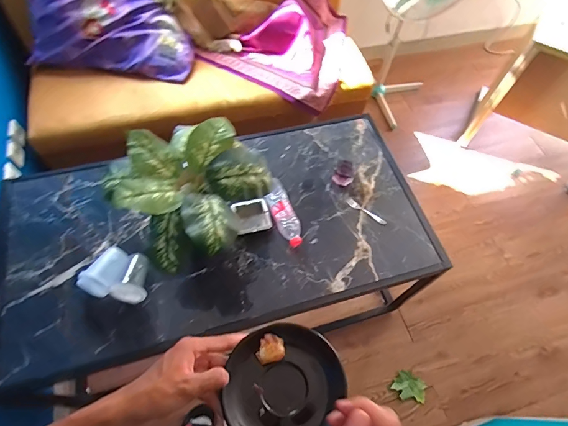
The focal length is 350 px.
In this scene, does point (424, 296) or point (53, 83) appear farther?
point (424, 296)

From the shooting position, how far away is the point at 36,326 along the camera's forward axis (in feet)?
2.95

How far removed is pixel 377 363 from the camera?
4.547 feet

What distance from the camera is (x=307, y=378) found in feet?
1.36

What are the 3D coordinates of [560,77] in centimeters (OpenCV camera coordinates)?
(118.3, -57.8, 151.3)

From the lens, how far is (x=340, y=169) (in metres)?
1.13

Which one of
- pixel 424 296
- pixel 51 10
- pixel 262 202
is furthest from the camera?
pixel 424 296

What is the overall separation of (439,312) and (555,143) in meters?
1.31

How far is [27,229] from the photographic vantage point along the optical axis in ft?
3.41

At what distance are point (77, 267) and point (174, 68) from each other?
3.018ft

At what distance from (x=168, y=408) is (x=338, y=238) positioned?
2.537 feet

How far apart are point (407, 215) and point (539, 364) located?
37.08 inches

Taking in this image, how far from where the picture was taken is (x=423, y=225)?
1102mm

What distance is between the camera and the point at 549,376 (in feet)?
4.64

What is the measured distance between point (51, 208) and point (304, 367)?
0.99 meters

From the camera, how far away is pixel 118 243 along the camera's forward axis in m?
1.01

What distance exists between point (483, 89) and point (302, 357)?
219.1cm

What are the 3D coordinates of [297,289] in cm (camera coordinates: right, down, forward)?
(3.9, 21.5, 99.2)

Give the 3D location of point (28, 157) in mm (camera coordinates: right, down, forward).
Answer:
(-1038, -226, 1441)

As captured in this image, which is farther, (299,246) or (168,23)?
(168,23)

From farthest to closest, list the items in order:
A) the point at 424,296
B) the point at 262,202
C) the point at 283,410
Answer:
the point at 424,296, the point at 262,202, the point at 283,410

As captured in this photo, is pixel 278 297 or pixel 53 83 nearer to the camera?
pixel 278 297

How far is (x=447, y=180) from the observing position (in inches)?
73.31
